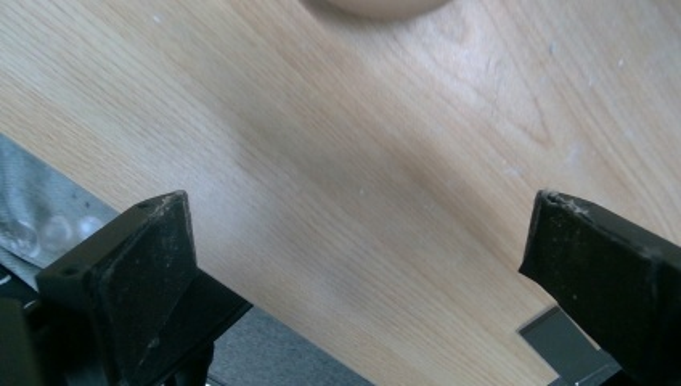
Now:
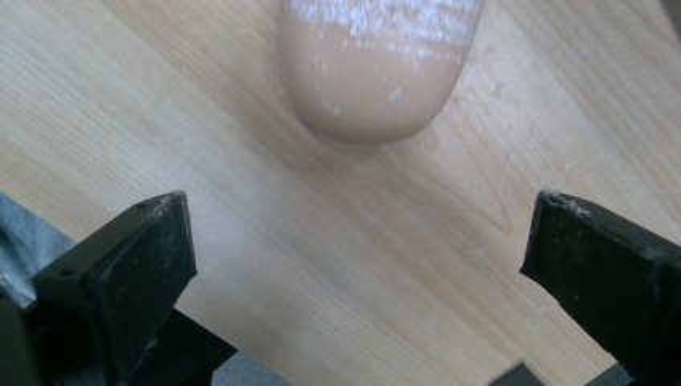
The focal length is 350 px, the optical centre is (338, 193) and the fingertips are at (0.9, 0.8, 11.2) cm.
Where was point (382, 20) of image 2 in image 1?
out of view
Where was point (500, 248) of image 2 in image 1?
[537, 167]
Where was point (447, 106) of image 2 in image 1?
out of view
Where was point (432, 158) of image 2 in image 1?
[459, 49]
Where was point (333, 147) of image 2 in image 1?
[342, 36]
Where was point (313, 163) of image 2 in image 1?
[320, 58]
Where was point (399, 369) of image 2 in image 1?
[418, 314]
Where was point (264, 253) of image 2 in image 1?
[265, 176]
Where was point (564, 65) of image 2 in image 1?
out of view
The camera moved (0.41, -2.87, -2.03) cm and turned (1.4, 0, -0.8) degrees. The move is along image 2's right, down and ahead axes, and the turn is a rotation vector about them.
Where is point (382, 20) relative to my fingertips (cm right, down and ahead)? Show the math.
In image 1: out of view, so can't triangulate
Depth ~ 9.2 cm
Right of the camera = (x - centre x) * depth / focal length = (382 - 338) * 9.2 / 350 = 1.2 cm
Down from the camera = (y - centre y) * depth / focal length = (20 - 193) * 9.2 / 350 = -4.5 cm
Offset = (right, down, depth) - fingertips = (1.2, -4.5, 9.2) - (0.9, 0.8, 11.2) = (0.3, -5.3, -2.0) cm
Between the fingers? no
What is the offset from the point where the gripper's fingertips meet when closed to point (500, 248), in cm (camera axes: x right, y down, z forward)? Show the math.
In image 1: (537, 167)
Lens distortion: small
Corrected for the turn = (537, 167) rotated by (-1.4, 0, 0.8) degrees = (537, 178)
Disparity in y = 178 - 248 = -70 px
Pixels from centre = 178 - 193 = -15 px
Depth = (focal length * move down - pixels from centre * move ahead) / disparity = (350 * (-2.87) - (-15) * (-2.03)) / (-70) = (-1004.5 - 30.45) / (-70) = -1034.95 / (-70) = 14.8 cm
Right of the camera = (x - centre x) * depth / focal length = (500 - 338) * 14.8 / 350 = 6.9 cm
Down from the camera = (y - centre y) * depth / focal length = (248 - 193) * 14.8 / 350 = 2.3 cm
Offset = (right, down, depth) - fingertips = (6.9, 2.3, 14.8) - (0.9, 0.8, 11.2) = (6.0, 1.5, 3.6) cm
Between the fingers? no
